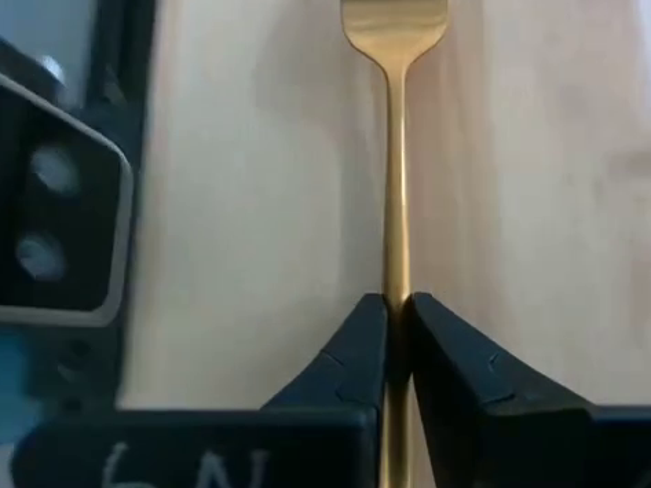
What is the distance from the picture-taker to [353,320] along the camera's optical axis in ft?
0.289

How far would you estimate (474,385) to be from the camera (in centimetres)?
6.3

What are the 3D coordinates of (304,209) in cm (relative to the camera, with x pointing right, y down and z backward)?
(-0.5, -0.9, -11.6)

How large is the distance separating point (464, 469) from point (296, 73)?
0.342ft

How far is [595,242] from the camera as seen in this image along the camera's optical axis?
0.104 metres

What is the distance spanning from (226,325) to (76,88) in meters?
0.080

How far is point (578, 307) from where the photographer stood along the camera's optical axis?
10.1 cm

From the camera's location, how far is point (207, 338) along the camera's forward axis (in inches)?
4.46

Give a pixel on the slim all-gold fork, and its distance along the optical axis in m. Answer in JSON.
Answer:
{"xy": [394, 204], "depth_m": 0.107}

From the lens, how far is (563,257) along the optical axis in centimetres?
10.4

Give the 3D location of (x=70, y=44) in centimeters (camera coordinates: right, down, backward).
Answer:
(-7.4, -5.8, -13.5)

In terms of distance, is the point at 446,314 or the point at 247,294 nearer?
the point at 446,314

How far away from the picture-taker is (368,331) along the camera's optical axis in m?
0.083

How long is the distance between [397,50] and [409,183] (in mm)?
35

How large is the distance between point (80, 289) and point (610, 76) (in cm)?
13.9

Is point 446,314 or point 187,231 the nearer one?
point 446,314

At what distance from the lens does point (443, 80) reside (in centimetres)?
11.8
